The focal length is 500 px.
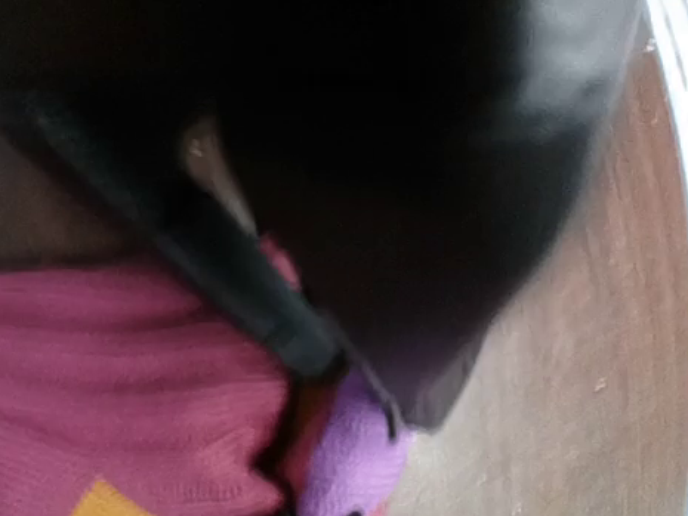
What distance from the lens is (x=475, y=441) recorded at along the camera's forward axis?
12.6 centimetres

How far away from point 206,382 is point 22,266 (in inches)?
1.70

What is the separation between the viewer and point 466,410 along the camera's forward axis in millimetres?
125

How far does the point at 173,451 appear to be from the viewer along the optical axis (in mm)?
86

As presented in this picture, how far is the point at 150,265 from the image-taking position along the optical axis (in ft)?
0.304

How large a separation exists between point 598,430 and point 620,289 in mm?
49

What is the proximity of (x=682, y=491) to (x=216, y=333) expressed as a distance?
22.4 centimetres

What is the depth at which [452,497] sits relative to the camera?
0.124m

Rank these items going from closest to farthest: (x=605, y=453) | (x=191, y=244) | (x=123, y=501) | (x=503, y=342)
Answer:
(x=191, y=244), (x=123, y=501), (x=503, y=342), (x=605, y=453)

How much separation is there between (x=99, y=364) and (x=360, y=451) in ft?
0.169

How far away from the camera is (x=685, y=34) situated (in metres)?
0.180

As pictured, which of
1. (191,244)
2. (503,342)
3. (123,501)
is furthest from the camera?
(503,342)

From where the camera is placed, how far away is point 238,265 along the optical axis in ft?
0.244

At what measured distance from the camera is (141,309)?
0.295 ft

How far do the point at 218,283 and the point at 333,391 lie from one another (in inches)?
1.30

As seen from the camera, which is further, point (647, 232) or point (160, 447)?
point (647, 232)

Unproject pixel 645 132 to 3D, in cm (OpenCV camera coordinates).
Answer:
(11.4, -4.7, 16.0)

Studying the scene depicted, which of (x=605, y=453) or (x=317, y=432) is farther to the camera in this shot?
(x=605, y=453)

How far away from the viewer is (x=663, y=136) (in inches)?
6.53

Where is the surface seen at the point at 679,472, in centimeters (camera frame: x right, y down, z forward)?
(15.3, 9.5, 17.6)

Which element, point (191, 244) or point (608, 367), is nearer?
point (191, 244)

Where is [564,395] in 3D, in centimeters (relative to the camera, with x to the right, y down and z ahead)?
(6.9, 4.2, 14.0)
